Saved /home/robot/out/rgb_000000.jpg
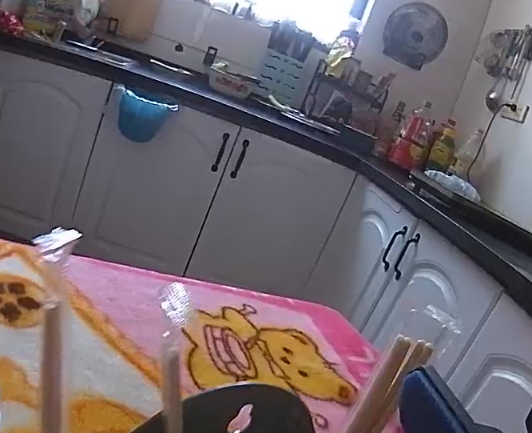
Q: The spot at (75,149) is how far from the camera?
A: ~1.42 m
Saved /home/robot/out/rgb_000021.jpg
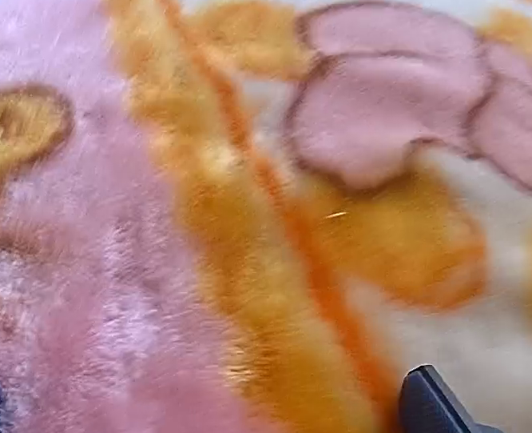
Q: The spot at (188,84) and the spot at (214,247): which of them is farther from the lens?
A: The spot at (188,84)
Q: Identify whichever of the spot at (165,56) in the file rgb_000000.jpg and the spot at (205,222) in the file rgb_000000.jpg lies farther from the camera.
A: The spot at (165,56) in the file rgb_000000.jpg
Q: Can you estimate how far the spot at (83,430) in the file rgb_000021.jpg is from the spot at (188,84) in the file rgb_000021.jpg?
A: ~0.13 m
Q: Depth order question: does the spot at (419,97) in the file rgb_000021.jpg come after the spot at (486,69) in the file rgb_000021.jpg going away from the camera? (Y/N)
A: N
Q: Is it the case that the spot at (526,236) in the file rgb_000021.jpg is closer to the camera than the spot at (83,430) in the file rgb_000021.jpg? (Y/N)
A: N
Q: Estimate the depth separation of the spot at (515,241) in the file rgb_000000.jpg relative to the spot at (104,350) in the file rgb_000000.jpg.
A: ~0.78 m
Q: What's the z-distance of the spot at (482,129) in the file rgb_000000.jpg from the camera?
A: ~1.86 m
